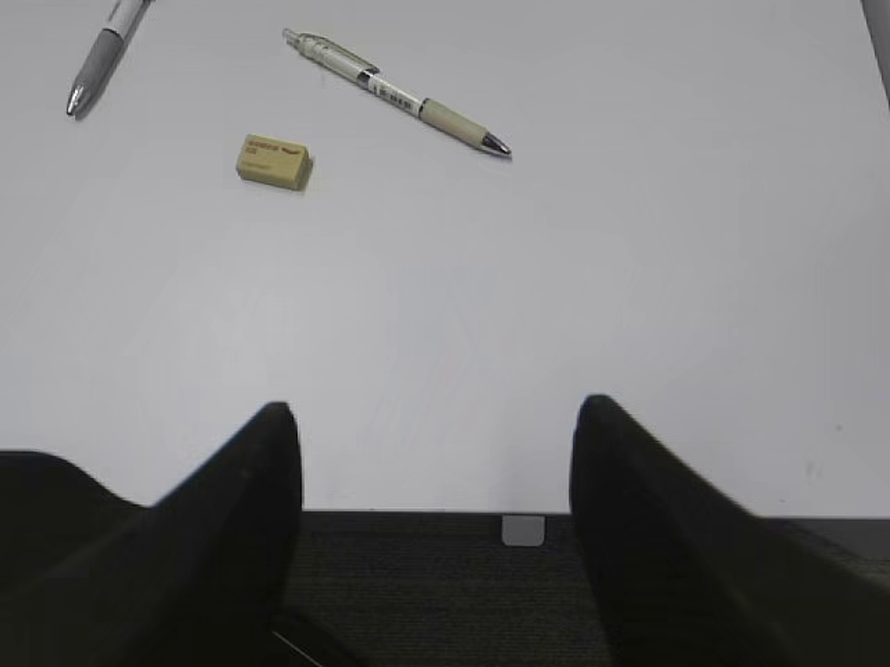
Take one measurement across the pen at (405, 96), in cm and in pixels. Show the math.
Physical size ≈ 14.8 cm
Edges: (284, 30), (509, 153)
Size in the image = √((509 - 284)² + (153 - 30)²) = 256 px
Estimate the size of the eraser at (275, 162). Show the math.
Physical size ≈ 3.4 cm
Edges: (241, 155), (306, 170)
Size in the image = √((306 - 241)² + (170 - 155)²) = 67 px
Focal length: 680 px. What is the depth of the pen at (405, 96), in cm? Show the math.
Depth = focal length × physical size / size in the image = 680 × 14.8 / 256 = 39.3 cm
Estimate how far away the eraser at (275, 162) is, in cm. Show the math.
Depth = focal length × physical size / size in the image = 680 × 3.4 / 67 = 34.5 cm
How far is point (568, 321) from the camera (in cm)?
33.7
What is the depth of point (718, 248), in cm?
35.5
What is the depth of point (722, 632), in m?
0.07
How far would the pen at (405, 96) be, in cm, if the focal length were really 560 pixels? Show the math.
Depth = focal length × physical size / size in the image = 560 × 14.8 / 256 = 32.4 cm
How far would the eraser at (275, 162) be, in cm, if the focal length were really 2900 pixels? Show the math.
Depth = focal length × physical size / size in the image = 2900 × 3.4 / 67 = 147.2 cm
